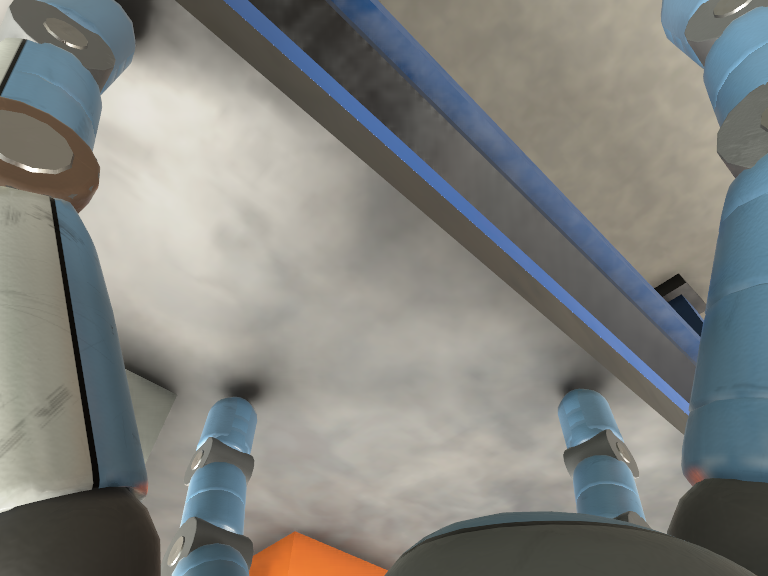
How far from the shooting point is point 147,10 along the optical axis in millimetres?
133

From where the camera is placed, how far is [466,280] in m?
0.187

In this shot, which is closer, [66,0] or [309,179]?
[66,0]

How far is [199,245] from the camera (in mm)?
180

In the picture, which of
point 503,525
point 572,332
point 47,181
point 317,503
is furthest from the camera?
point 317,503

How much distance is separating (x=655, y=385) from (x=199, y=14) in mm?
272

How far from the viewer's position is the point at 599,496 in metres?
0.163

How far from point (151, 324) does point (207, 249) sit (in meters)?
0.050

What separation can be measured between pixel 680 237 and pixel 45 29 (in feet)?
4.289

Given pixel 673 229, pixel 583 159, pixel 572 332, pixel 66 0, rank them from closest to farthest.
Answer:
pixel 66 0, pixel 572 332, pixel 583 159, pixel 673 229

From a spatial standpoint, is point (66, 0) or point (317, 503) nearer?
point (66, 0)

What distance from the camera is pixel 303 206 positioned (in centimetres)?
16.9

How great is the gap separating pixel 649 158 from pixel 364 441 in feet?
3.396

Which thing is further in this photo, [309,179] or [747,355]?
[309,179]

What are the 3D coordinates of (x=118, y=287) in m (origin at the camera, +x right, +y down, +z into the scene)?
(-0.106, 0.000, 0.193)

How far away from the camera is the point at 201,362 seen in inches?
8.58

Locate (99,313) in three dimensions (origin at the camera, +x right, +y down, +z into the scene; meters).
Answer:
(-0.039, 0.004, 0.067)

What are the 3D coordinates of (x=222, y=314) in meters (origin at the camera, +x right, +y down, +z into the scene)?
(-0.067, 0.011, 0.200)

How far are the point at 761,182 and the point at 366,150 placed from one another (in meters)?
0.120

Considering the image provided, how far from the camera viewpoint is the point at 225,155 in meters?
0.158

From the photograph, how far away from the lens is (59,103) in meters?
0.086

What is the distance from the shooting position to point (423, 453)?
257 millimetres

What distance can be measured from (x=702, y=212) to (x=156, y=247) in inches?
48.99
